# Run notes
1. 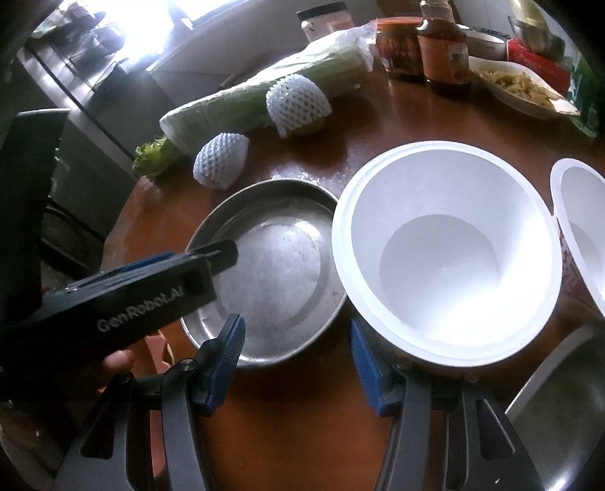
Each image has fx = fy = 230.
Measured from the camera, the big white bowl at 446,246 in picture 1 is 12.3 cm away.
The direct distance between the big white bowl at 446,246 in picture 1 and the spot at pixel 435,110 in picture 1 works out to 17.5 cm.
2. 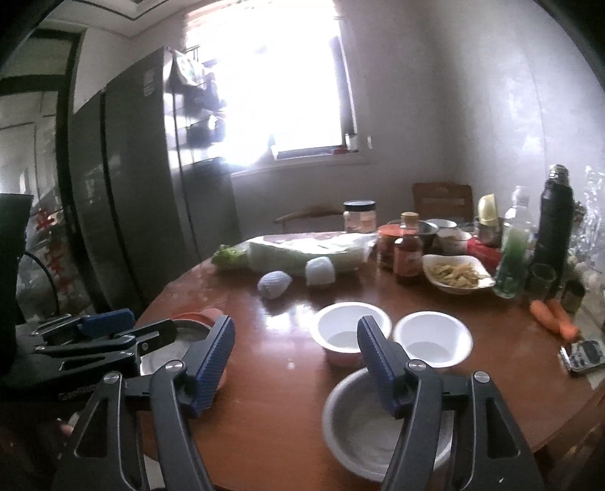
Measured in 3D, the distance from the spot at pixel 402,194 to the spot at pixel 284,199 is 78.5 cm.
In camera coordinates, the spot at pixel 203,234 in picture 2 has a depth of 113.0 cm.
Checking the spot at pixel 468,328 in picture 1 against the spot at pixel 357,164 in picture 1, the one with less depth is the spot at pixel 468,328 in picture 1.
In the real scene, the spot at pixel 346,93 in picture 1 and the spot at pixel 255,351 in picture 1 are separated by 31.8 cm, point to point.
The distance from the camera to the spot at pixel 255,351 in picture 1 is 14.4 cm.
